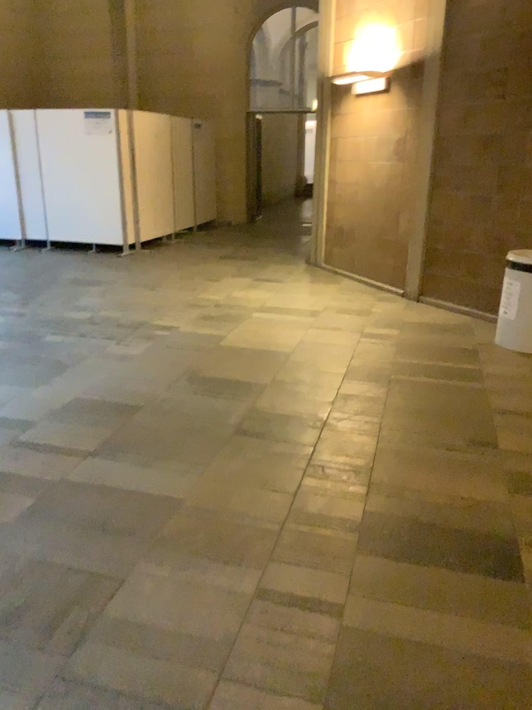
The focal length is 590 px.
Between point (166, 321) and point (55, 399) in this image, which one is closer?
point (55, 399)

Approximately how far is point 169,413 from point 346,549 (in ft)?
4.78

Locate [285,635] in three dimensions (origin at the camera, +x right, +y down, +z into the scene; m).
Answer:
(0.06, 0.89, 1.82)

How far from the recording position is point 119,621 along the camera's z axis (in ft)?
6.12

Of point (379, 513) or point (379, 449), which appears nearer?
point (379, 513)

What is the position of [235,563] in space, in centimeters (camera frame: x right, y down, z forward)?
(-11, 79, 214)

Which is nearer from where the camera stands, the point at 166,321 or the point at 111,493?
the point at 111,493

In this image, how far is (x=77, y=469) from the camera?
2.75m

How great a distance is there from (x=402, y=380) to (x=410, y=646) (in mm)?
2257

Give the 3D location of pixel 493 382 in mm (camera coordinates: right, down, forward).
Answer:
(1502, 233, 3869)

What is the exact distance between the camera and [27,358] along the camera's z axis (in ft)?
13.5

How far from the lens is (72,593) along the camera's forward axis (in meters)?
1.98

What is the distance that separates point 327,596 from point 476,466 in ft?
4.00

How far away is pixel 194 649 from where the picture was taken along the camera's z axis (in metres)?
1.77

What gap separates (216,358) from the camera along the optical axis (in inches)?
166

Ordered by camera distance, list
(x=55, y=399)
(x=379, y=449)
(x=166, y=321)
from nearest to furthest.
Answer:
(x=379, y=449) < (x=55, y=399) < (x=166, y=321)

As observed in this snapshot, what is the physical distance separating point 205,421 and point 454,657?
1.82 meters

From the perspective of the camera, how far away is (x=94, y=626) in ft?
6.05

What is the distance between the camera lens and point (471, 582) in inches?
81.3

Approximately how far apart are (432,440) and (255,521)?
1.18 metres

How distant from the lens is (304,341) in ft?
15.1

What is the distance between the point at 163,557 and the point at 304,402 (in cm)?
157

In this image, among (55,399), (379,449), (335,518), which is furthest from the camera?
(55,399)
